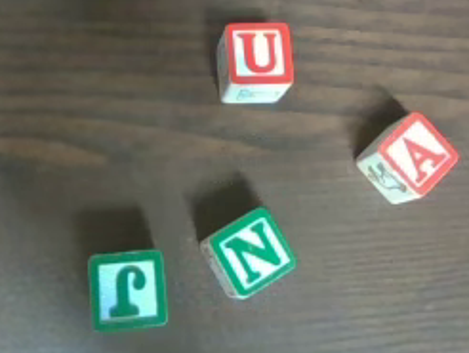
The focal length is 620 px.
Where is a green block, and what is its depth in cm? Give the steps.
Pixel: (126, 275)
Endpoints: (125, 252), (131, 328)
Apparent span = sqrt((131 - 125)^2 + (328 - 252)^2) = 76 px
Physical span: about 3.0 cm
Depth = focal length * physical span / apparent span = 620 * 3.0 / 76 = 24.5 cm
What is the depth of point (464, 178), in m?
0.318
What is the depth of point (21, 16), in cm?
30.9
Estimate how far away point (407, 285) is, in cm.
29.9
